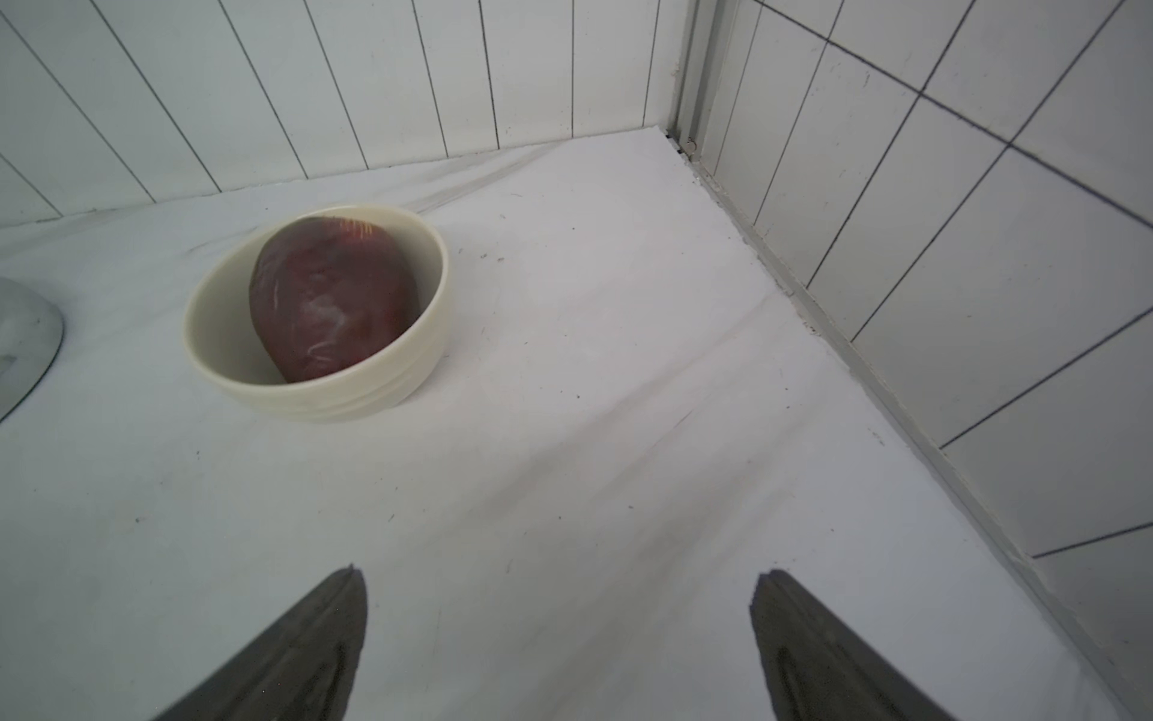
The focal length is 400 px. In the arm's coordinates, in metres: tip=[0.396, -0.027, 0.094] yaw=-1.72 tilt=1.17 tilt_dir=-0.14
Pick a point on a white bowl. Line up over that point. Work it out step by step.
White bowl: at (374, 384)
Where the gripper would land: (566, 645)
Error right in the image: about -0.078 m
Error up in the image: about 0.076 m
Image right, in the arm's axes = (cos(yaw), sin(yaw)) = (cos(-1.72), sin(-1.72)) = (-0.149, -0.989)
Image up, in the arm's axes = (-sin(yaw), cos(yaw)) = (0.989, -0.149)
Move = error right * image right + error up * image up = -0.078 * (-0.149, -0.989) + 0.076 * (0.989, -0.149) = (0.087, 0.066) m
Goal = tip + move = (0.396, -0.027) + (0.087, 0.066) = (0.483, 0.039) m
Length of the move = sqrt(0.087^2 + 0.066^2) = 0.109 m
Lined up already (within 0.02 m)? 0.109 >= 0.02, so no
